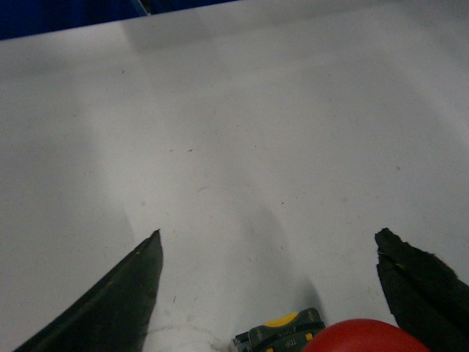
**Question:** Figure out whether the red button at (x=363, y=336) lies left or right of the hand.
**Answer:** Right

